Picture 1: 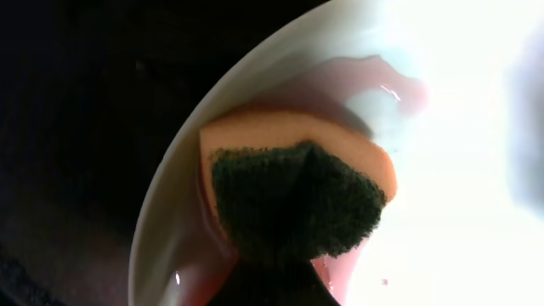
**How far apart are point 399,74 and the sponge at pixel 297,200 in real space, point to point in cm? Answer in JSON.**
{"result_cm": 5.1}

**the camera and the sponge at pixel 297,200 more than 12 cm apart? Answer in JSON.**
{"result": false}

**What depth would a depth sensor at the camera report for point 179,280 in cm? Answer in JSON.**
{"result_cm": 9.4}

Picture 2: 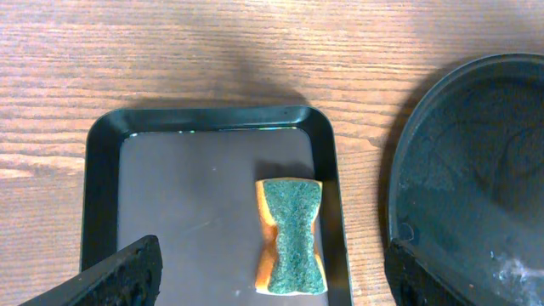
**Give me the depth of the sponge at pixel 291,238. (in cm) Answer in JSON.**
{"result_cm": 21.4}

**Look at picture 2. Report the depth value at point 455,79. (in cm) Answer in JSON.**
{"result_cm": 28.3}

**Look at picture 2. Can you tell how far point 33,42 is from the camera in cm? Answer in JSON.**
{"result_cm": 24.8}

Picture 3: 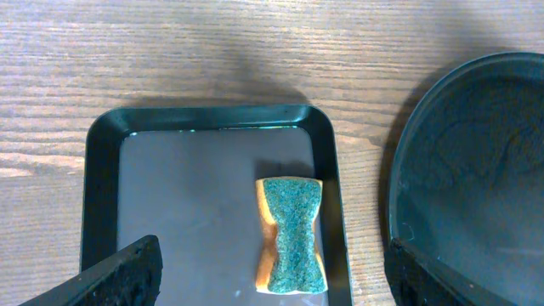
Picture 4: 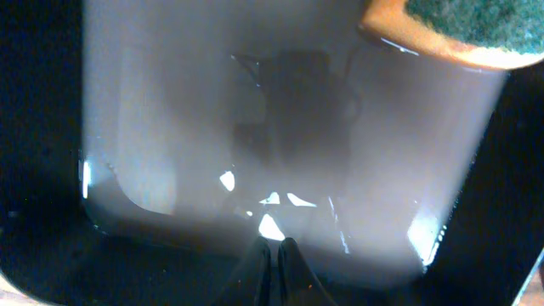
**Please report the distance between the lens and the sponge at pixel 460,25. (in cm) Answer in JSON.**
{"result_cm": 8.0}

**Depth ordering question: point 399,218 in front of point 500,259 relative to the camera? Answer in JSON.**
{"result": false}

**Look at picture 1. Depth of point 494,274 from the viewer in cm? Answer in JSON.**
{"result_cm": 10.5}

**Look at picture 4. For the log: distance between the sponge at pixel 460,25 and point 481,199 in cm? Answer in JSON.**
{"result_cm": 7.1}

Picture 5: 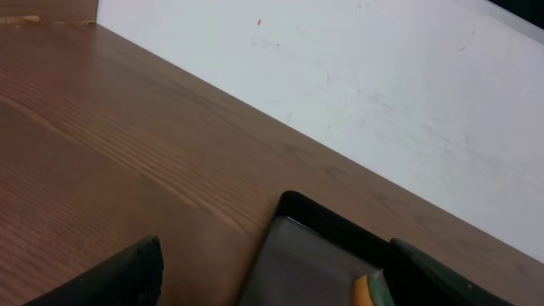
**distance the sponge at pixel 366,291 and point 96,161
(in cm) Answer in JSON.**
{"result_cm": 33.1}

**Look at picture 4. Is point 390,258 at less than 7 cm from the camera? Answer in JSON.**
{"result": false}

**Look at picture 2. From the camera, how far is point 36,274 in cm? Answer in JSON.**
{"result_cm": 21.2}

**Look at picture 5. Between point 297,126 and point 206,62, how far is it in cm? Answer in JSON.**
{"result_cm": 23.7}

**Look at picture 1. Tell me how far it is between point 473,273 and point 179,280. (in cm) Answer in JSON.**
{"result_cm": 10.9}

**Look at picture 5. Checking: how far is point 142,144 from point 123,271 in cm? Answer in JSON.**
{"result_cm": 31.9}

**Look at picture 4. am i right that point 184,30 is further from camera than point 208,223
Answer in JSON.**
{"result": false}

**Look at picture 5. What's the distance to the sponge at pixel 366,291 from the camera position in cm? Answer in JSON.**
{"result_cm": 29.8}

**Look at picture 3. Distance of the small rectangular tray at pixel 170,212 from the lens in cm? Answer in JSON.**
{"result_cm": 23.3}

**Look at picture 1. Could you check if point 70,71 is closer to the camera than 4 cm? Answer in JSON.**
{"result": false}

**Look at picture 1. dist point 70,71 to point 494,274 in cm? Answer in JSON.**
{"result_cm": 16.1}

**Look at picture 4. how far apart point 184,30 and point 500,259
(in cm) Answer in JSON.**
{"result_cm": 14.9}

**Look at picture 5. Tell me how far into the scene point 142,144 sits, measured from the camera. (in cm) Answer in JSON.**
{"result_cm": 35.9}

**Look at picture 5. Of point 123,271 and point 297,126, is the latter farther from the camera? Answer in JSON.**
{"result": true}

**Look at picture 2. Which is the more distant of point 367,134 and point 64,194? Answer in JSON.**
{"result": "point 367,134"}

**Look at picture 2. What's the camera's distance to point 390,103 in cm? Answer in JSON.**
{"result_cm": 28.6}

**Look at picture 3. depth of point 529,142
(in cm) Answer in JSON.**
{"result_cm": 29.6}

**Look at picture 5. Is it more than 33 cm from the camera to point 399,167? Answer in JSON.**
{"result": true}

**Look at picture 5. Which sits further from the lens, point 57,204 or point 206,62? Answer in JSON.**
{"result": "point 206,62"}

